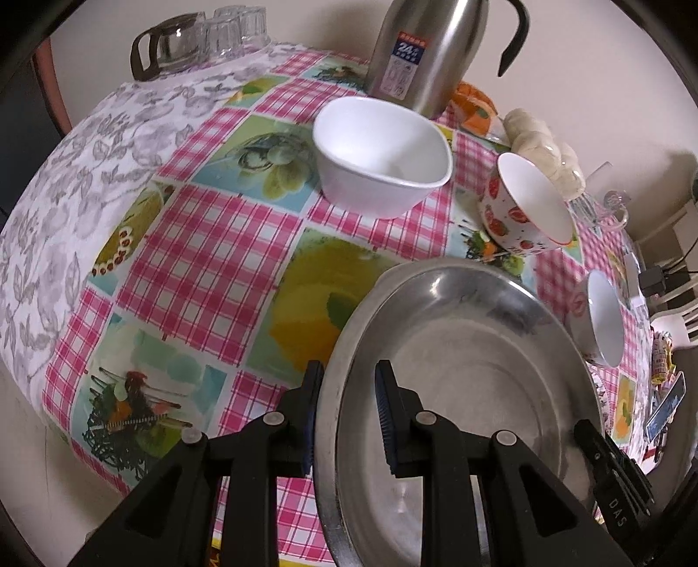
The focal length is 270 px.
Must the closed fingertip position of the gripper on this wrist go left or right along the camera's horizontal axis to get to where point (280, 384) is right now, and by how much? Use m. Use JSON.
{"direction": "left", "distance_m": 0.045}

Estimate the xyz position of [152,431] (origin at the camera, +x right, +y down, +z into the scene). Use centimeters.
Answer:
(-13.8, 9.3, 13.5)

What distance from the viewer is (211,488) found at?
5.4 centimetres

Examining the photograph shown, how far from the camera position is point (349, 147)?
9.09 inches

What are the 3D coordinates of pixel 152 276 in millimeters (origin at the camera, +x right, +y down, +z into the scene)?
(-155, -18, 170)

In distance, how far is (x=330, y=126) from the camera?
0.192 meters

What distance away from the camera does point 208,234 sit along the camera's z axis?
0.624 ft

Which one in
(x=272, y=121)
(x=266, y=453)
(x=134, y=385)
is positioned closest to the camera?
(x=266, y=453)

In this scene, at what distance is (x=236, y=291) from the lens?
0.597 ft

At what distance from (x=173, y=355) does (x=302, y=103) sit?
307mm

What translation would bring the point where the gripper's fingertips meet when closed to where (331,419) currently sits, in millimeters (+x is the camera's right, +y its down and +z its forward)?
(-6, 8, -42)

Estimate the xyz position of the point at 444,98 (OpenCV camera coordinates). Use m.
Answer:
(0.135, -0.281, 0.278)

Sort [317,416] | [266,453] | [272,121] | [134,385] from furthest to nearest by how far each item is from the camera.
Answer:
[272,121] → [134,385] → [317,416] → [266,453]

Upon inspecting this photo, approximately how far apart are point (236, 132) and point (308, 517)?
0.354m

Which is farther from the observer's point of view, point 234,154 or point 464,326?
point 234,154

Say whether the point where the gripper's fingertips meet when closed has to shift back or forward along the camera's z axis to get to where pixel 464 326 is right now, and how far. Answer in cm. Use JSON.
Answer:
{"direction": "forward", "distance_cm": 3.9}

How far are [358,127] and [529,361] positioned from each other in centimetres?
25.3

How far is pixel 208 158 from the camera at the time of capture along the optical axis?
0.702 ft

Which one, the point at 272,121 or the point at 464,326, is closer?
the point at 464,326

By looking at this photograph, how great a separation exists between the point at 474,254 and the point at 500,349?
10.4 cm

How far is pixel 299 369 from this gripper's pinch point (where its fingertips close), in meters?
0.056

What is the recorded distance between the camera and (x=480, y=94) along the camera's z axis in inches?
12.33

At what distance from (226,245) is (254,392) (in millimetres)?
112

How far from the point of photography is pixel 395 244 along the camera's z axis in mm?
221

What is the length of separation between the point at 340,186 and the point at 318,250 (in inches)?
2.05

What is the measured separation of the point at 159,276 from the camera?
0.563ft

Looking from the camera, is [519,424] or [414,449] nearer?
[414,449]
